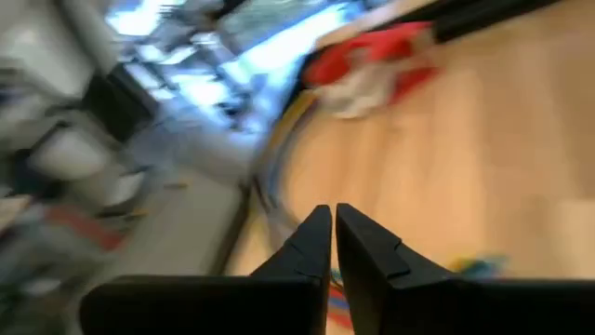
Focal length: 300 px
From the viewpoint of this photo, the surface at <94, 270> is 2.446m away.
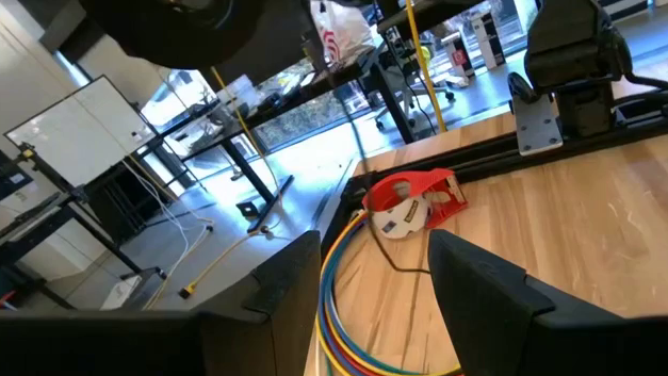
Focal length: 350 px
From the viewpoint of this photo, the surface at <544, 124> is 0.474m away.
